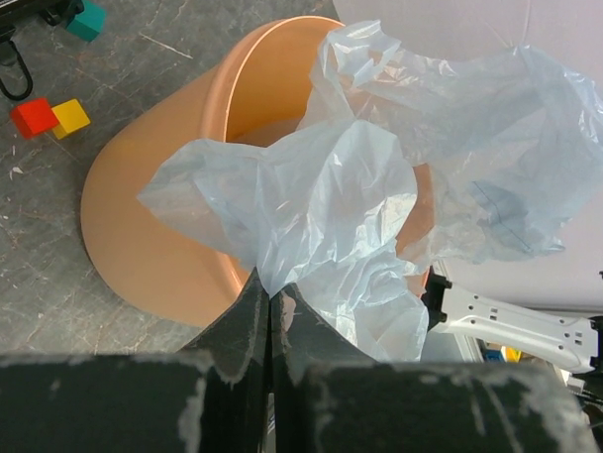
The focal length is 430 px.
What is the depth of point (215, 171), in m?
0.15
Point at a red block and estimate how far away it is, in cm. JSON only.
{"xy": [32, 115], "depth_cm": 36.0}
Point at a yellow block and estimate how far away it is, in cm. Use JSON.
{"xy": [72, 116], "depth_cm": 38.3}
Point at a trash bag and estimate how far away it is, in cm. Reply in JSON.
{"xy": [299, 204], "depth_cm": 13.9}
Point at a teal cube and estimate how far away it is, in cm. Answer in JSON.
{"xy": [84, 26], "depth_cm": 40.2}
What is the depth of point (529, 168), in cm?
24.3
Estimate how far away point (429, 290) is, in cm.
57.2
